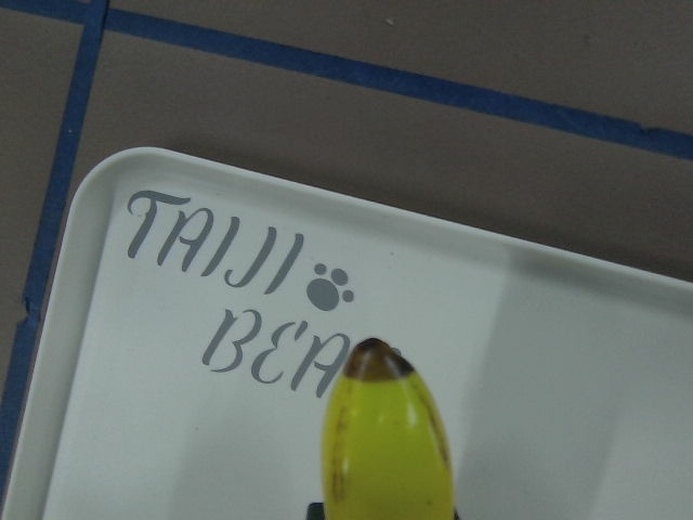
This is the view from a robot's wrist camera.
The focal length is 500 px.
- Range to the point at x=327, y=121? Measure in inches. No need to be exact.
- Roughly 8 in.
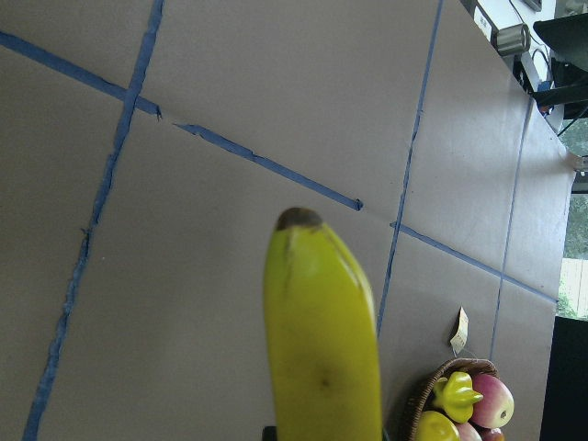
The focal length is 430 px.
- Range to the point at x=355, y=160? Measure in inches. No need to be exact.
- Roughly 21 in.
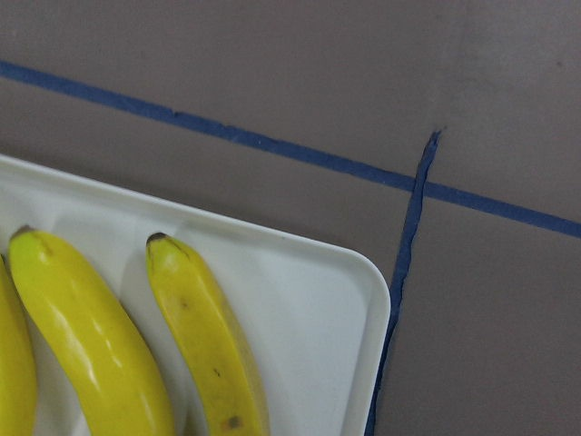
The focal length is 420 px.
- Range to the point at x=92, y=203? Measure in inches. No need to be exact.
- Roughly 10 in.
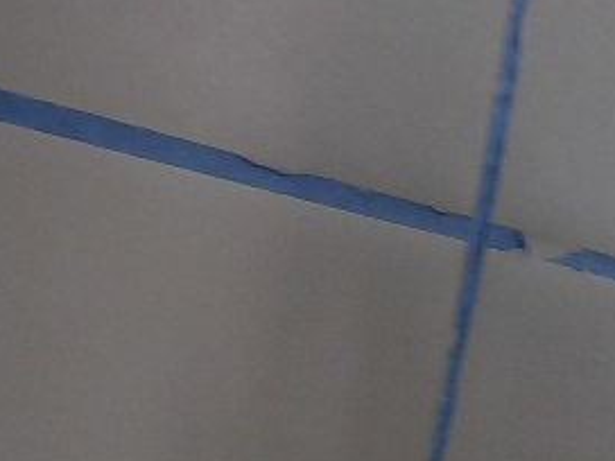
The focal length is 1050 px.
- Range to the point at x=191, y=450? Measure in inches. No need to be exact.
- Roughly 14 in.
